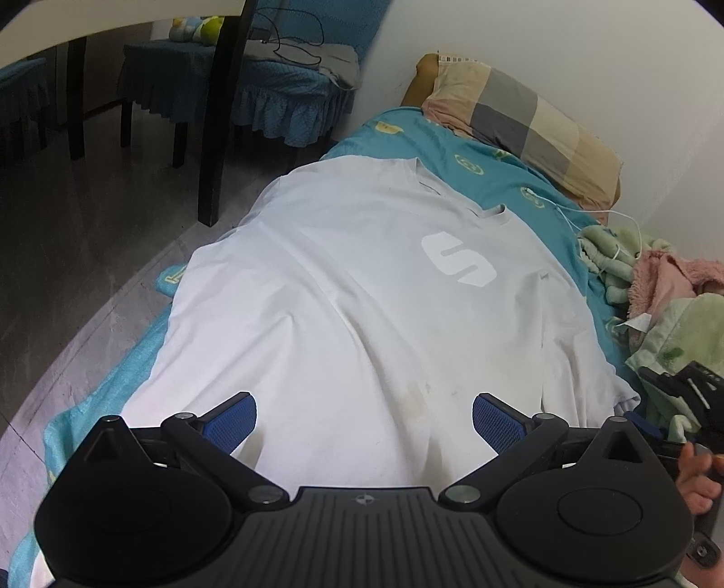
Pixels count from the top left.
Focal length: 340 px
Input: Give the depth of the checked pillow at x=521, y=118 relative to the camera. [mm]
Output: 778
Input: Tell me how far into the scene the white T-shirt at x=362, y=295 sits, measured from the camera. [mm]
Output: 289
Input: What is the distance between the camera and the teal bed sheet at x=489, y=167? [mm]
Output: 695
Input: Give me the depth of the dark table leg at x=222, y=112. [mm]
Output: 600
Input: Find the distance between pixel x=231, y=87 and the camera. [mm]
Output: 565
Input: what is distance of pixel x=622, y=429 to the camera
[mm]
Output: 75
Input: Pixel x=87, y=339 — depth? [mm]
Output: 537
